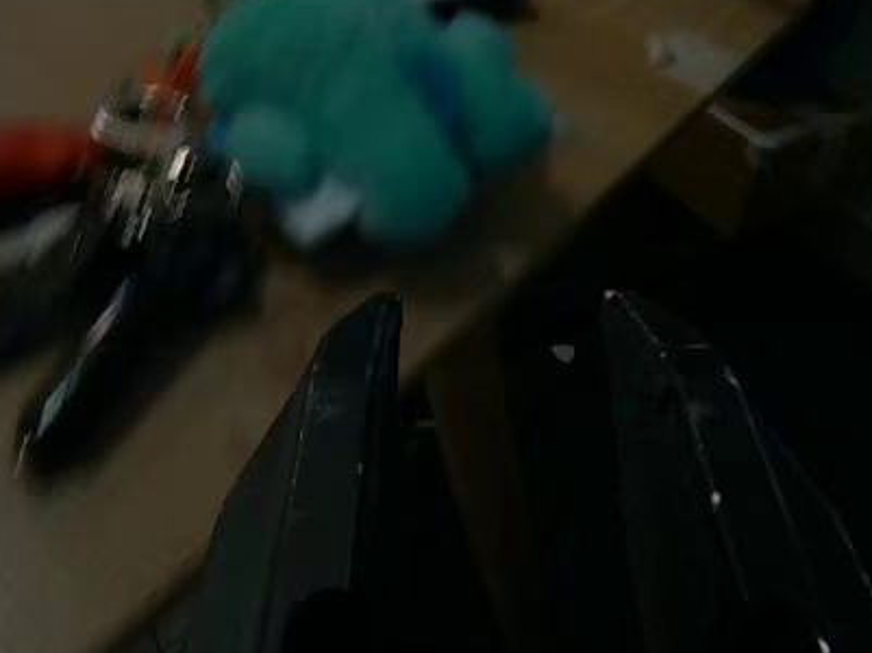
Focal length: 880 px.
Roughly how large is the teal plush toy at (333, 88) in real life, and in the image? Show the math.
Physical span ≈ 9.1 cm
Opposite edges: (212, 33), (506, 168)
Apparent span = √((506 - 212)² + (168 - 33)²) = 324 px
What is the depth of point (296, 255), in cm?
22.3
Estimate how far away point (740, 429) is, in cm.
8.0
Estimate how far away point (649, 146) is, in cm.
29.1
